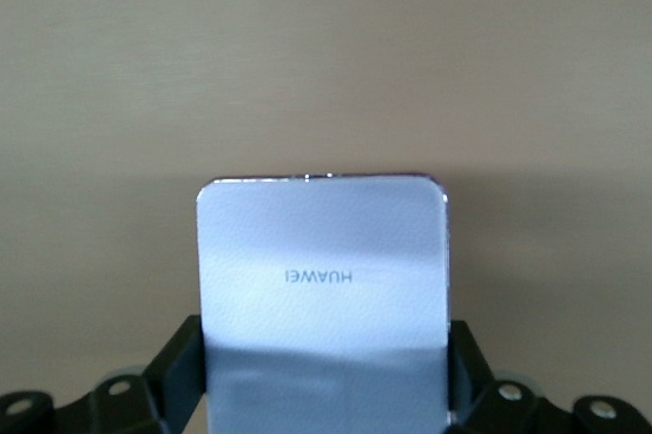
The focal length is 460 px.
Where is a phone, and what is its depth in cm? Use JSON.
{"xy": [324, 268], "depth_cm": 13.1}
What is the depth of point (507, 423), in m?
0.096
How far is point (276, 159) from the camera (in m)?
0.221
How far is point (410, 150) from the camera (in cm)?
22.4
